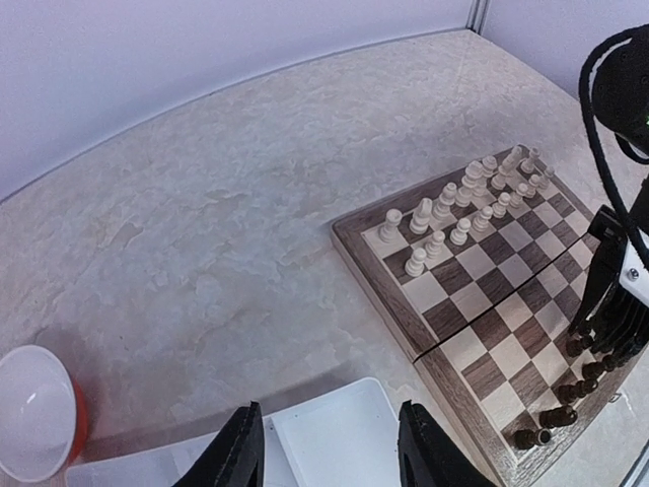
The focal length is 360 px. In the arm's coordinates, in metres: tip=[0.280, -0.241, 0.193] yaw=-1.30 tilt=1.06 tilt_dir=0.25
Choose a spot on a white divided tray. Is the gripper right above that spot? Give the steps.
White divided tray: pixel (332, 440)
Where the gripper would land: (323, 446)
Error right in the image ≈ 0.006 m
Error up in the image ≈ 0.004 m
Image right, in the arm's axes = (cos(yaw), sin(yaw)) = (cos(-1.30), sin(-1.30)) = (0.267, -0.964)
Image up, in the arm's axes = (-sin(yaw), cos(yaw)) = (0.964, 0.267)
Move = error right * image right + error up * image up = 0.006 * (0.267, -0.964) + 0.004 * (0.964, 0.267) = (0.005, -0.005) m
Target = tip + move = (0.280, -0.241) + (0.005, -0.005) = (0.285, -0.246) m
Distance to move = sqrt(0.005^2 + (-0.005)^2) = 0.007 m
Lined up (within 0.02 m)? 0.007 < 0.02, so yes
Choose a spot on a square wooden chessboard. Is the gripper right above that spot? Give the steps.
Square wooden chessboard: pixel (481, 322)
Where the gripper would land: (323, 446)
Error right in the image ≈ 0.134 m
Error up in the image ≈ 0.089 m
Image right, in the arm's axes = (cos(yaw), sin(yaw)) = (cos(-1.30), sin(-1.30)) = (0.267, -0.964)
Image up, in the arm's axes = (-sin(yaw), cos(yaw)) = (0.964, 0.267)
Move = error right * image right + error up * image up = 0.134 * (0.267, -0.964) + 0.089 * (0.964, 0.267) = (0.122, -0.105) m
Target = tip + move = (0.280, -0.241) + (0.122, -0.105) = (0.402, -0.346) m
Distance to move = sqrt(0.122^2 + (-0.105)^2) = 0.161 m
Lined up (within 0.02 m)? 0.161 >= 0.02, so no
